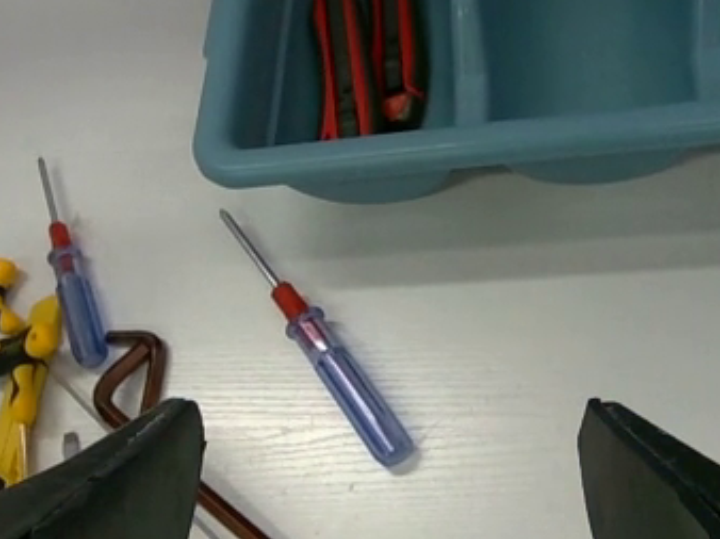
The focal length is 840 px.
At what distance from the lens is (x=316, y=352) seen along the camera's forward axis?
0.45 m

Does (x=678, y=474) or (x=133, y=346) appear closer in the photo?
(x=678, y=474)

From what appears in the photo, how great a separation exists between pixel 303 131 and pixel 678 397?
0.25 m

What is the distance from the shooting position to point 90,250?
1.767ft

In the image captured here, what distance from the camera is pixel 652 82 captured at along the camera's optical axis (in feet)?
1.49

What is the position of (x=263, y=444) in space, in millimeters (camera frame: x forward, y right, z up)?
(447, -51, -93)

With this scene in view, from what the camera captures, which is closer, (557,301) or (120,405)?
(557,301)

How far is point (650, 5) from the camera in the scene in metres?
0.48

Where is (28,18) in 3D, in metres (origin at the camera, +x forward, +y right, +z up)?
(0.656, -0.254, 0.192)

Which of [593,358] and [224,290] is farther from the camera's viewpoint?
[224,290]

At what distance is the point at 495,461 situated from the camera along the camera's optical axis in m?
0.41

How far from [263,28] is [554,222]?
19.7 centimetres

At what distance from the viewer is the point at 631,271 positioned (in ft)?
1.41

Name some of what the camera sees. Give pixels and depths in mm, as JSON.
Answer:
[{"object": "tray", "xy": [565, 145], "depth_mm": 370}, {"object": "pliers", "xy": [18, 401], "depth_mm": 486}, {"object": "lone blue screwdriver", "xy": [341, 380], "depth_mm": 434}]

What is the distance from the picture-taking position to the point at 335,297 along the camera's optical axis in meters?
0.47

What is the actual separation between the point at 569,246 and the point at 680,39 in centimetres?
12.3

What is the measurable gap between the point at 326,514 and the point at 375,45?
277mm

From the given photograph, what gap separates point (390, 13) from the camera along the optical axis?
20.53 inches
